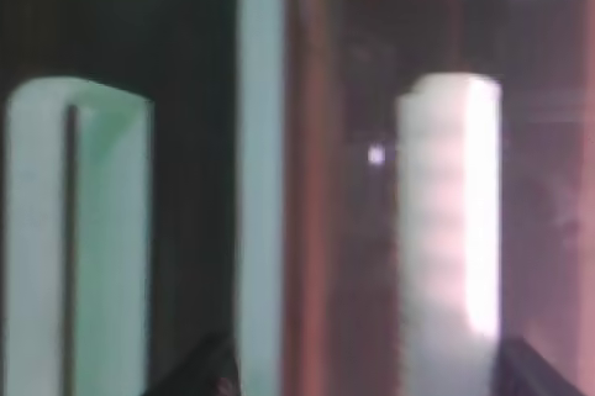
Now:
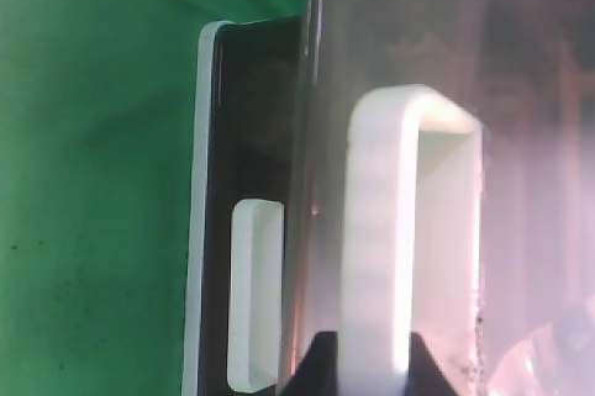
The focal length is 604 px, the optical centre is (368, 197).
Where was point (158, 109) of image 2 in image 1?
out of view
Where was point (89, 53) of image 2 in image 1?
out of view
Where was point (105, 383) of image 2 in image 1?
out of view
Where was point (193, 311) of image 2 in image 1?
out of view
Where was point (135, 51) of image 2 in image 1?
out of view
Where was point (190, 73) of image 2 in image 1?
out of view
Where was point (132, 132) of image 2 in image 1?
out of view
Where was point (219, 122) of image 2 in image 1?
out of view
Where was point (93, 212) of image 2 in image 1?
out of view
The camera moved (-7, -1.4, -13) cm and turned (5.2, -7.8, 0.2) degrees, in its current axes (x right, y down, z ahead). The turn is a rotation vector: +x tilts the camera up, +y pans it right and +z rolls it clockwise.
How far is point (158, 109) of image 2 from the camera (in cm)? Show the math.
In image 1: out of view, so can't triangulate
Estimated depth ≈ 38.5 cm
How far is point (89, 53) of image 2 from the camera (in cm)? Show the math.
In image 1: out of view, so can't triangulate
Estimated depth ≈ 34.9 cm
